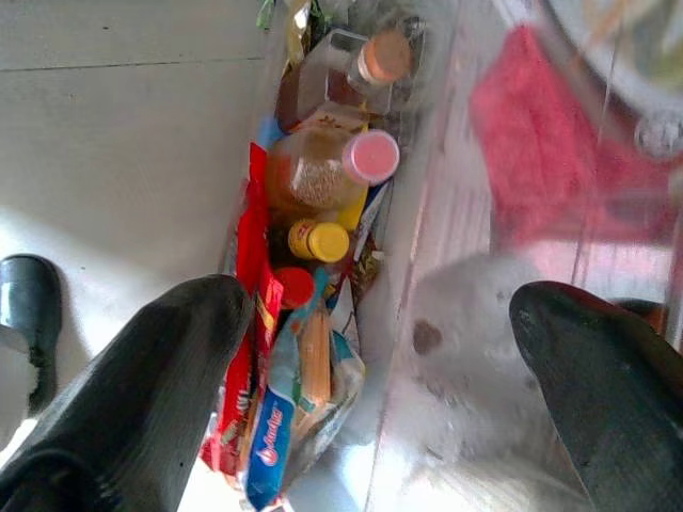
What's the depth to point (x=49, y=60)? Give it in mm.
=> 521 mm
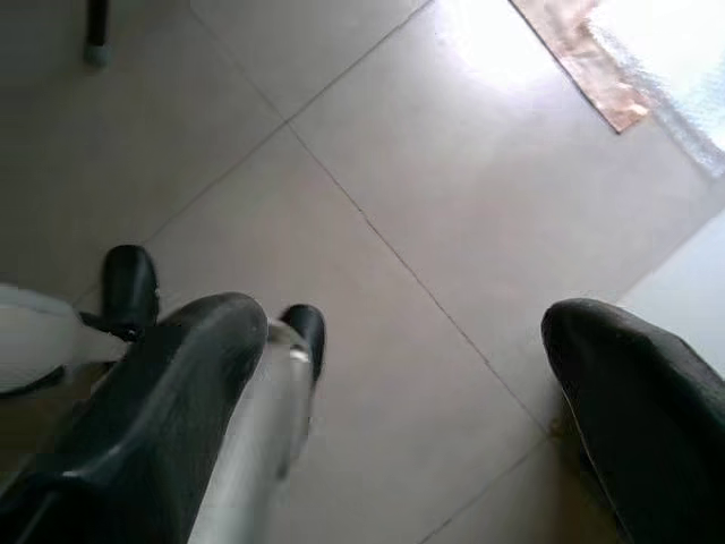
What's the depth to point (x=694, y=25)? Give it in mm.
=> 687 mm
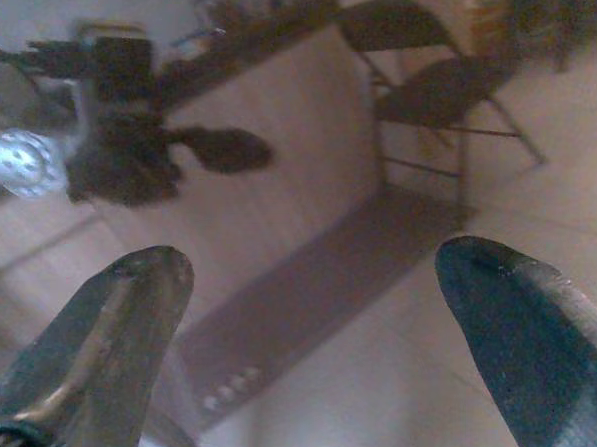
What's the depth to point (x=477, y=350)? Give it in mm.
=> 88 mm
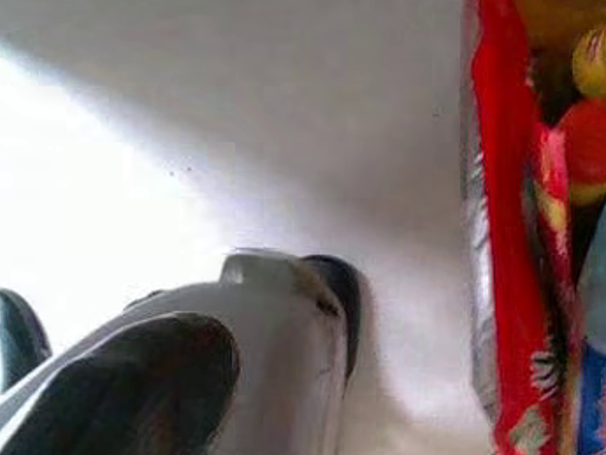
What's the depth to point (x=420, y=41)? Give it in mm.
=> 602 mm
